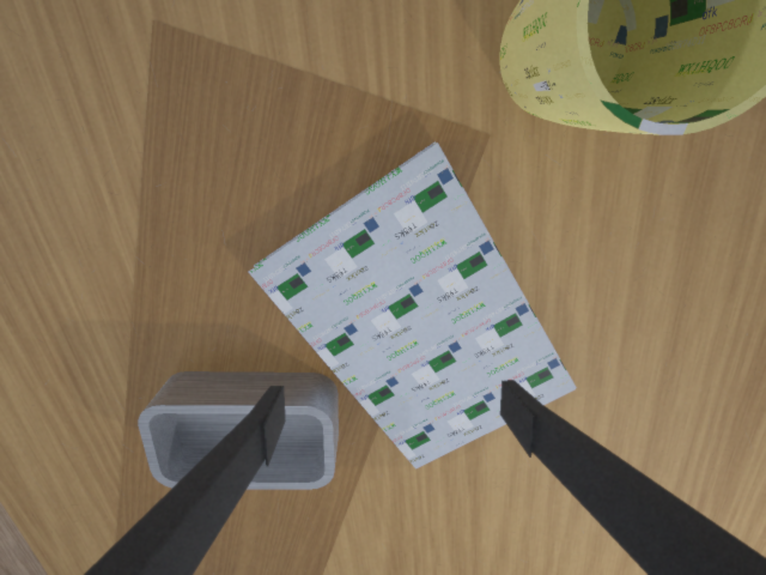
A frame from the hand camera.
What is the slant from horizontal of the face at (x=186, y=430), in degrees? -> 0°
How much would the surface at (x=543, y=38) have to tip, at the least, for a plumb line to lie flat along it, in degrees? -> 1°
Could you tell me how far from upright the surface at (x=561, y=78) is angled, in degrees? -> 1°
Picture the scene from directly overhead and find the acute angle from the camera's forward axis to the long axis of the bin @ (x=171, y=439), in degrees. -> 85°
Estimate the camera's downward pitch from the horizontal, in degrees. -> 67°
